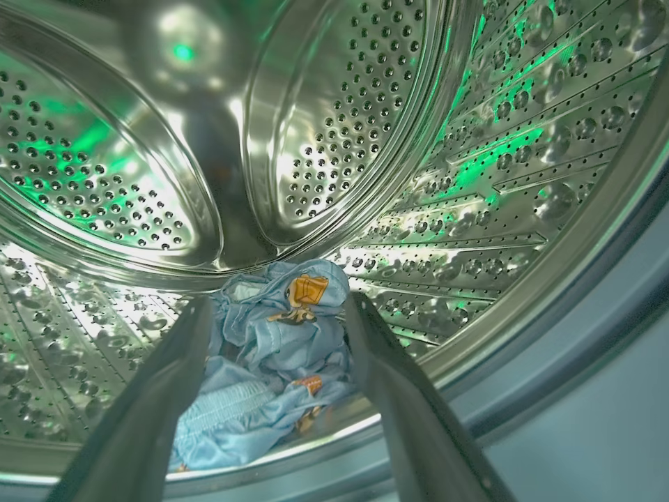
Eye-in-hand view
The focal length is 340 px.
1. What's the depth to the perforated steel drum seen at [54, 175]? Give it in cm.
Roughly 30.1 cm.
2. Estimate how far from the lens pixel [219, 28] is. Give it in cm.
Looks like 26.6 cm.
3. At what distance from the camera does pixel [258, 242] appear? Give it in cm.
41.0 cm from the camera.
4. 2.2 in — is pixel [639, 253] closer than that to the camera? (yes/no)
no
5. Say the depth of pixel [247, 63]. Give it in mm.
It's about 291 mm away.
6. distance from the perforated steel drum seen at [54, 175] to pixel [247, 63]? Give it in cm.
My estimate is 22.1 cm.
